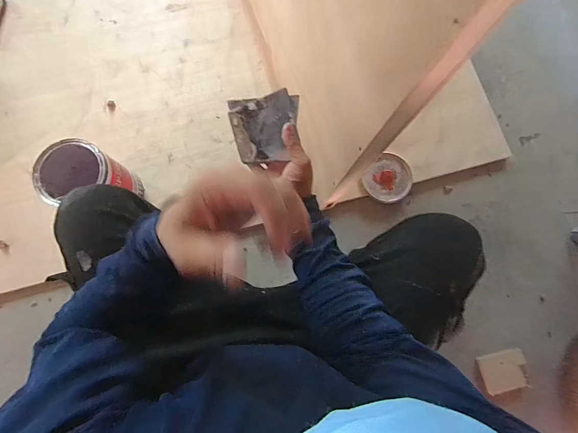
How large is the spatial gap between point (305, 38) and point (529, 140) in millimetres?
784

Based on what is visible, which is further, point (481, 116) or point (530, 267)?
point (481, 116)

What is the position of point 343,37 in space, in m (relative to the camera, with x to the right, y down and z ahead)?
(0.083, -0.272, 0.481)

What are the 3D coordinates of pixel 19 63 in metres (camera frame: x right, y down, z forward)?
(-0.828, -0.470, 0.976)

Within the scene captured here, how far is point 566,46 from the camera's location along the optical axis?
3.450 ft

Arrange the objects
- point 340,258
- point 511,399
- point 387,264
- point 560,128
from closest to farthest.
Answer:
point 340,258 → point 387,264 → point 511,399 → point 560,128

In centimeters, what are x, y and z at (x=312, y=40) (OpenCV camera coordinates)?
(4.3, -32.0, 57.8)

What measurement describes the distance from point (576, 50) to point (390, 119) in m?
1.07

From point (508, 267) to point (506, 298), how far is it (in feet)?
0.27

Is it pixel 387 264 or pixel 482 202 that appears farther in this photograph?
pixel 482 202

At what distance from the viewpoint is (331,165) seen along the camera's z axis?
2.209 feet

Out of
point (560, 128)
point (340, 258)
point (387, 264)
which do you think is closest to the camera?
point (340, 258)

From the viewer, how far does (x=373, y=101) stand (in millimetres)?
443

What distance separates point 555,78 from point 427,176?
0.61 m

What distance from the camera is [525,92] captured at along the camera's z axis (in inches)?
38.88

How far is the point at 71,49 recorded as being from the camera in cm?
98.5

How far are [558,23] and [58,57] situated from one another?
1565 millimetres

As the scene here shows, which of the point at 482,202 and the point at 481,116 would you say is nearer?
the point at 482,202

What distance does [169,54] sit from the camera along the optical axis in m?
0.98

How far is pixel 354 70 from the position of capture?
18.71 inches

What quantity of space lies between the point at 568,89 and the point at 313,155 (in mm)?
943

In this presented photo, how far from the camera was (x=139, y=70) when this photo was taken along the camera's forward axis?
98.2 centimetres

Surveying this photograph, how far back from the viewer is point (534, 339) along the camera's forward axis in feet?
2.69
